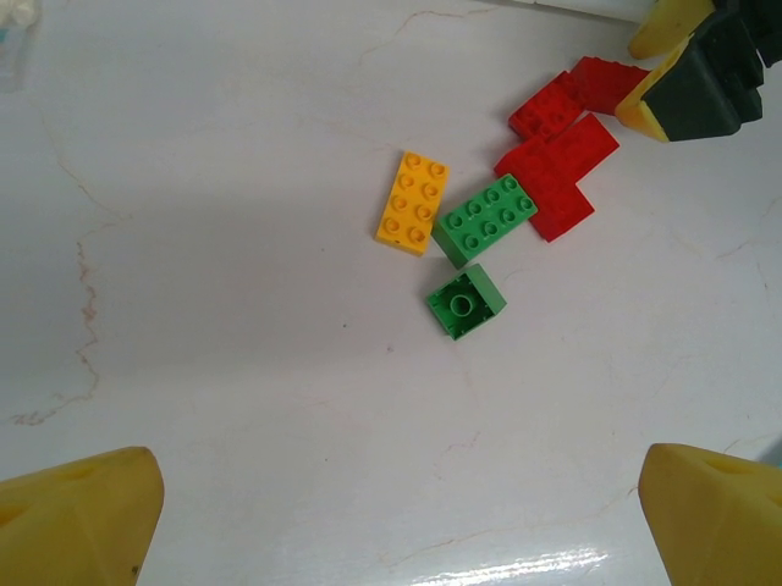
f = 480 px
Operator: For a grab at the centre of this view, which way would the grab be too far relative to the red group, right or left?
Robot: left
Operator: Pushing the red group leftward: does that bring it nearer the image centre?
Robot: yes
Operator: In pixel coordinates with the origin at the top-left and y increasing downward, which has the larger y value: the yellow-orange eight-stud brick seen at column 413, row 200 or the small green square brick seen at column 464, row 300?
Robot: the small green square brick
Operator: Pulling a blind down over this picture from the top, which disappears first: the small green square brick seen at column 464, row 300 or the red group?
Robot: the red group
Operator: Hand placement for shoving the small green square brick seen at column 464, row 300 toward the gripper: right or left side of it, from the camera's view?
Robot: right
